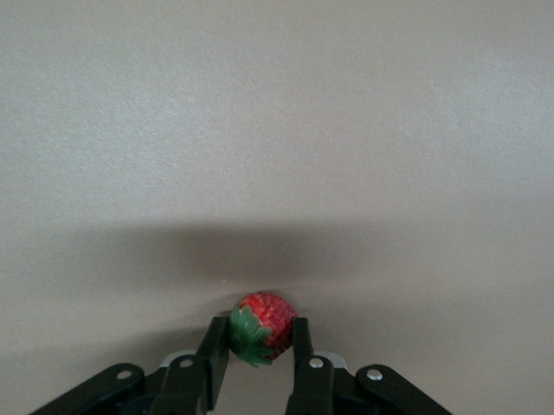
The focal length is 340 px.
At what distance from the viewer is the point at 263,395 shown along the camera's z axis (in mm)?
172

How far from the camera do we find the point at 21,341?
14.7cm

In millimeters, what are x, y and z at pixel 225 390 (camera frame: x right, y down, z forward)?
(-27, 90, 167)

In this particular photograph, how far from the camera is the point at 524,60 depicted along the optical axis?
195 millimetres

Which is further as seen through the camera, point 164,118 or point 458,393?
point 458,393

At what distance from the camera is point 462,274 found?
194 mm

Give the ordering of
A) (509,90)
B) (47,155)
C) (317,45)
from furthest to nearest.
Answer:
(509,90)
(317,45)
(47,155)

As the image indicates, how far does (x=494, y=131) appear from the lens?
7.61 inches

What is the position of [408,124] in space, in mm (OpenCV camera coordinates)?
(70, -47, 182)

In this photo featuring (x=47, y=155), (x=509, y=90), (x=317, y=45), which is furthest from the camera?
(x=509, y=90)

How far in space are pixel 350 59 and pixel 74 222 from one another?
15.5cm

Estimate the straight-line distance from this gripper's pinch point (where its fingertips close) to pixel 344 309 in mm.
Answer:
48

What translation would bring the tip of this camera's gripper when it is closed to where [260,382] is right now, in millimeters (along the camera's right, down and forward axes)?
(0, 26, 7)

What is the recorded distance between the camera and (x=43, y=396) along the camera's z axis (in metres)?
0.150

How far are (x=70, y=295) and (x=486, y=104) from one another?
0.239m

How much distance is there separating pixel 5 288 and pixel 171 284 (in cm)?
6.9

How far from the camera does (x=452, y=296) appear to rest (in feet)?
0.633

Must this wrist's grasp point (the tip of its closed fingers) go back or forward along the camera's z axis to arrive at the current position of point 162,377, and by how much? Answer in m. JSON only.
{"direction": "back", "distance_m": 0.048}

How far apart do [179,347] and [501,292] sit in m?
0.187

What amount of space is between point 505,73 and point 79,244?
0.245 m

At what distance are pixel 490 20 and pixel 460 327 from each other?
0.177 metres

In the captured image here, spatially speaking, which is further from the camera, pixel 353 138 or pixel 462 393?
pixel 462 393

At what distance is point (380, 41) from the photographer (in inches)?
6.92

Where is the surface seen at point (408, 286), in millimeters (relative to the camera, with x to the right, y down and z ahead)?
(72, 42, 187)

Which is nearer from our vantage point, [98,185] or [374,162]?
[98,185]

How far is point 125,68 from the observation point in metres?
0.150

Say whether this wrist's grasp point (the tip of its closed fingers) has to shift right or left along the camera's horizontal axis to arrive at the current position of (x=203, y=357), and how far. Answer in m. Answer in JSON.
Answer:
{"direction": "left", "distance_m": 0.018}
